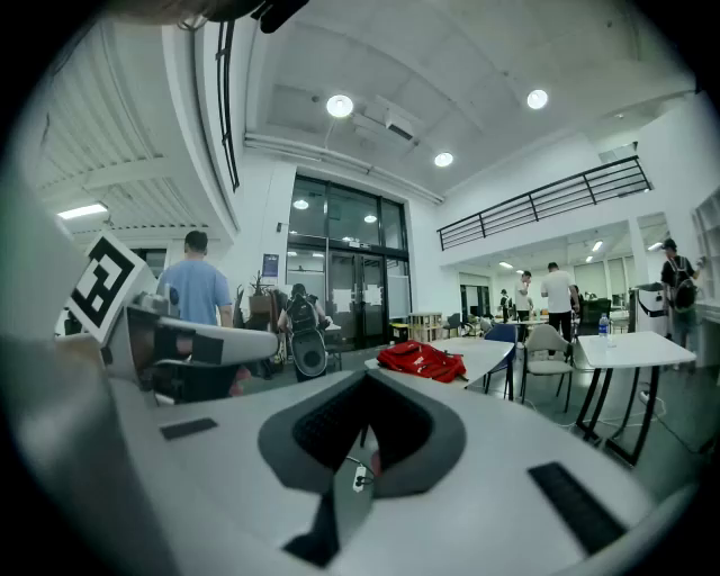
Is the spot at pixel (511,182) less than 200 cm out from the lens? no
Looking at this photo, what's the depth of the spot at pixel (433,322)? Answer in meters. Somewhere near 3.306 m.
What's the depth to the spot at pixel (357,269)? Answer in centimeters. 411.2 cm.
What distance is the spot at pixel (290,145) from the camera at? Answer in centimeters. Looks like 295.0 cm.
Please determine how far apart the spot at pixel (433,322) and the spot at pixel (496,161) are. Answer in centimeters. roughly 458.9 cm
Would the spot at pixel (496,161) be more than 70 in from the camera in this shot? yes
